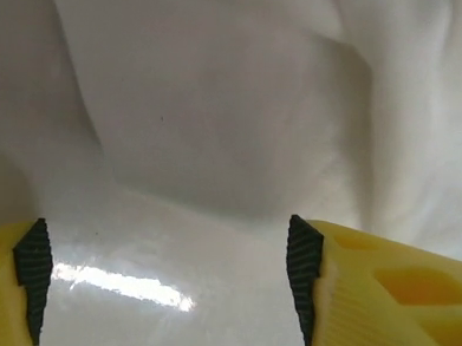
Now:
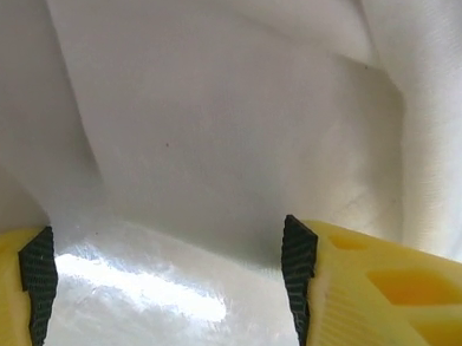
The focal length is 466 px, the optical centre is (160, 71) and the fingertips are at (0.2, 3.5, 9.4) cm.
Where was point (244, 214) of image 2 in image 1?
[234, 181]
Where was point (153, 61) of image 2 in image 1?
[149, 41]
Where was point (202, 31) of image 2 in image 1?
[194, 12]
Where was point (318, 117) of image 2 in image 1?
[298, 89]
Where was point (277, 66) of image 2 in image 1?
[261, 44]
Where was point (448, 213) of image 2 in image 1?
[412, 173]
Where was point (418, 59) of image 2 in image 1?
[383, 34]
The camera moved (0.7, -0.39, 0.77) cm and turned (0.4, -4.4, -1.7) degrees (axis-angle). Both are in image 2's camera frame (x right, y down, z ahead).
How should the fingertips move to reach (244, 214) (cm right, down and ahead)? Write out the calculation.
Same point in image 1: (234, 181)
Lens distortion: small
Corrected for the turn = (234, 181) rotated by (-0.4, 4.4, 1.7) degrees = (268, 189)
Disparity in y = 189 - 214 = -25 px
Pixels from centre = 189 - 71 = 118 px
Depth = (focal length · move down - pixels from centre · move ahead) / disparity = (466 · (-0.39) - 118 · 0.77) / (-25) = (-181.74 - 90.86) / (-25) = -272.6 / (-25) = 10.9 cm
Right of the camera = (x - centre x) · depth / focal length = (244 - 160) · 10.9 / 466 = 2.0 cm
Down from the camera = (y - centre y) · depth / focal length = (214 - 71) · 10.9 / 466 = 3.3 cm
Offset = (right, down, depth) - fingertips = (2.0, 3.3, 10.9) - (0.2, 3.5, 9.4) = (1.8, -0.2, 1.5) cm
Between the fingers? maybe
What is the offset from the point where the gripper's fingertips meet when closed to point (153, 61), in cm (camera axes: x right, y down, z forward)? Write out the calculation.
Same point in image 1: (149, 41)
Lens distortion: small
Corrected for the turn = (149, 41) rotated by (-0.4, 4.4, 1.7) degrees = (186, 44)
Disparity in x = 186 - 153 = 33 px
Pixels from centre = 186 - 160 = 26 px
Depth = (focal length · move right - pixels from centre · move ahead) / disparity = (466 · 0.7 - 26 · 0.77) / 33 = (326.2 - 20.02) / 33 = 306.18 / 33 = 9.3 cm
Right of the camera = (x - centre x) · depth / focal length = (153 - 160) · 9.3 / 466 = -0.1 cm
Down from the camera = (y - centre y) · depth / focal length = (61 - 71) · 9.3 / 466 = -0.2 cm
Offset = (right, down, depth) - fingertips = (-0.1, -0.2, 9.3) - (0.2, 3.5, 9.4) = (-0.3, -3.7, -0.1) cm
Between the fingers? no
